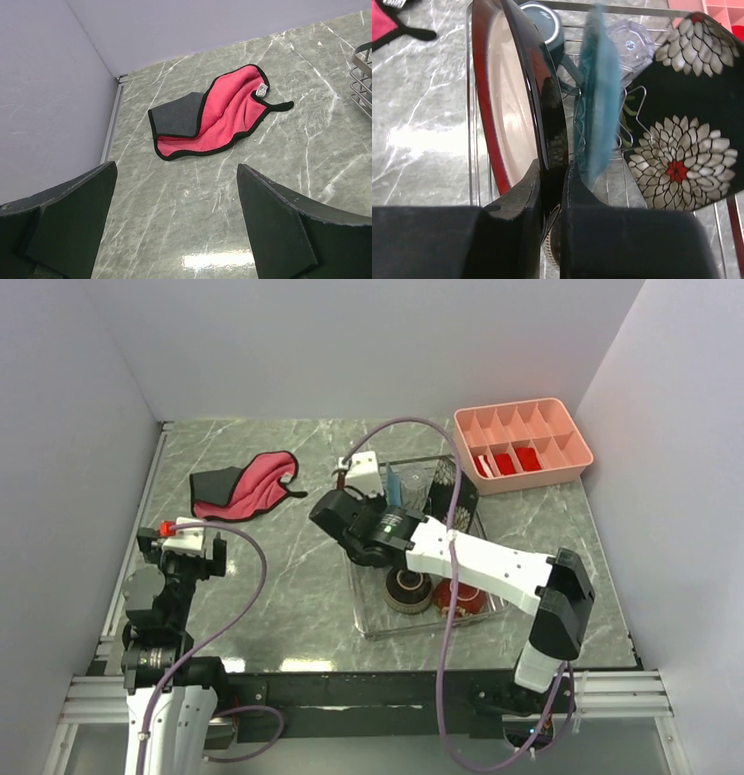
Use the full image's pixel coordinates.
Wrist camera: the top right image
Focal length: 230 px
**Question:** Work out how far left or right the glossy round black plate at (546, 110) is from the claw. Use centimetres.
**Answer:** Left 0.3 centimetres

